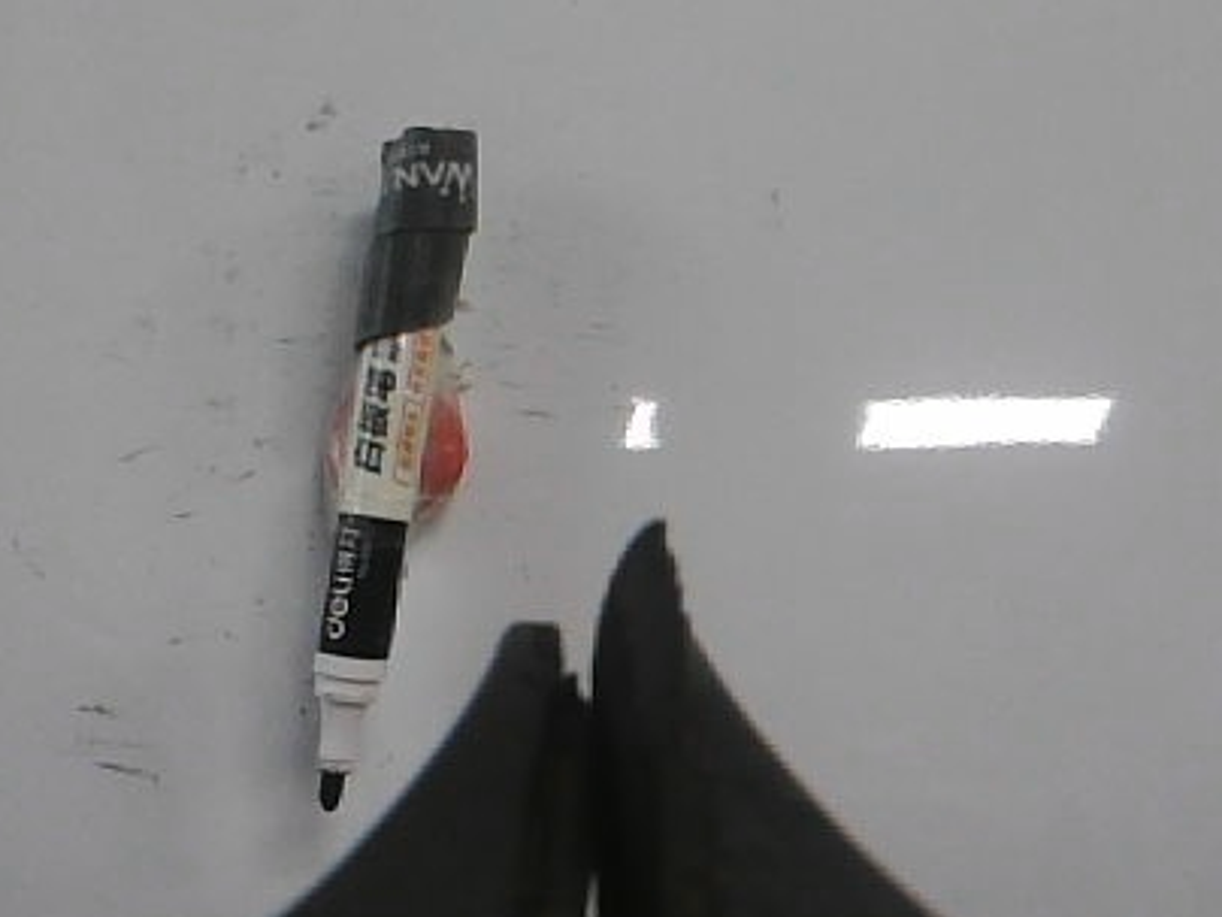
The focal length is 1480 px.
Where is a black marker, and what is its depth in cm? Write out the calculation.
Position in the image: (424, 219)
Opposite edges: (341, 796), (436, 131)
Apparent span = sqrt((436 - 341)^2 + (796 - 131)^2) = 672 px
Real span: about 14.1 cm
Distance = focal length * real span / apparent span = 1480 * 14.1 / 672 = 31.1 cm
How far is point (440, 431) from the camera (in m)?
0.312
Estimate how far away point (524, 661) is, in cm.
12.4
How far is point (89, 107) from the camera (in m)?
0.328
